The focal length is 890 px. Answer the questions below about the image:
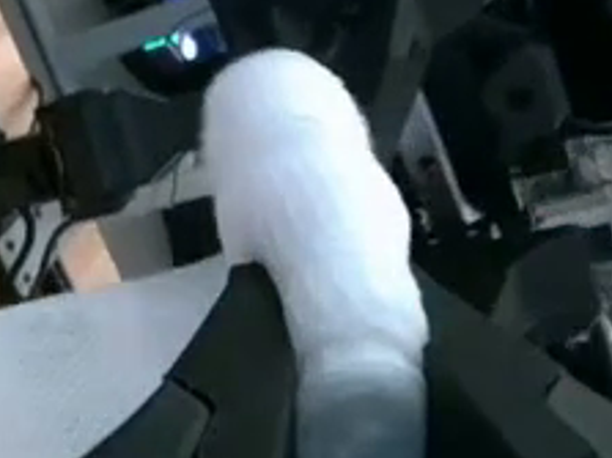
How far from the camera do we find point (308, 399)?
8.3 centimetres

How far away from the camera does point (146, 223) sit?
2.574 meters

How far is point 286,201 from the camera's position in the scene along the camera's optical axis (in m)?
0.103

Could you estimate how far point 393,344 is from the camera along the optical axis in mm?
84

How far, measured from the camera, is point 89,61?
7.315ft

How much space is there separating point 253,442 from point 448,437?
0.063ft

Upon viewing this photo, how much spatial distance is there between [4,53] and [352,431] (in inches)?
29.47

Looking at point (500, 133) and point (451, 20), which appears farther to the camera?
point (500, 133)

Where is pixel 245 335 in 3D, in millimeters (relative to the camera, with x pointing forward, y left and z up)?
(81, 6, -10)

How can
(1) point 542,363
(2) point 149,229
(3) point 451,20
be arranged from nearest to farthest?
(1) point 542,363, (3) point 451,20, (2) point 149,229

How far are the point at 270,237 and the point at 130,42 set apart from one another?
219.4 centimetres

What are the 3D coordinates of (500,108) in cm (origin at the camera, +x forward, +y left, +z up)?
(21.6, -4.6, 2.9)

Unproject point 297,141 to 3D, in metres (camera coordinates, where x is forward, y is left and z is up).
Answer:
(0.110, 0.001, 0.011)

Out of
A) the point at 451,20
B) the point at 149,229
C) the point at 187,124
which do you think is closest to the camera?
the point at 451,20

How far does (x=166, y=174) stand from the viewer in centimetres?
61.5

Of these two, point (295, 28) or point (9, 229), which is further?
point (9, 229)

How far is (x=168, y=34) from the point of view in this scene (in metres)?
2.244

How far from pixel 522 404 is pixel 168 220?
2631mm

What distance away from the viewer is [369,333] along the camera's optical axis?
0.085m

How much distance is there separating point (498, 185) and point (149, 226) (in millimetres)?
2421

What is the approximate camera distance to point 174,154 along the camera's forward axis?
24.31 inches

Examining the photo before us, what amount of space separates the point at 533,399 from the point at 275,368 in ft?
0.068

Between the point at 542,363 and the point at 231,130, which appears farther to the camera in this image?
the point at 231,130
